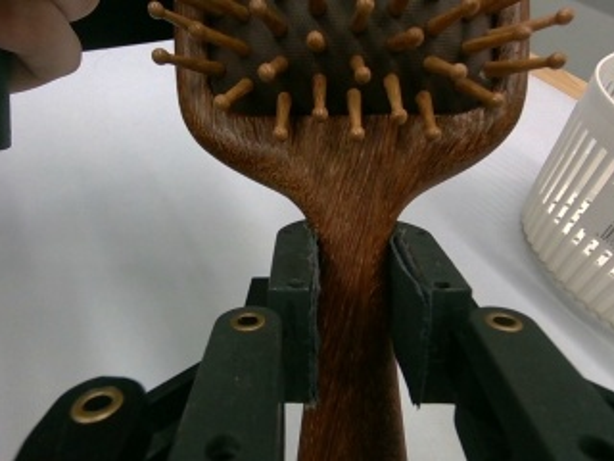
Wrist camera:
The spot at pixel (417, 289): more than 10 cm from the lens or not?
Nope
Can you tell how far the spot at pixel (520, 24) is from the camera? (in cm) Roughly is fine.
8 cm
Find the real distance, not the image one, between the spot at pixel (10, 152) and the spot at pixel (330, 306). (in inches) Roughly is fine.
12 in
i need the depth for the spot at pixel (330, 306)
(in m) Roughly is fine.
0.08 m
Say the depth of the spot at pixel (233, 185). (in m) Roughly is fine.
0.28 m
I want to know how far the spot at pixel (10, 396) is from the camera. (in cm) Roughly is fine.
18 cm
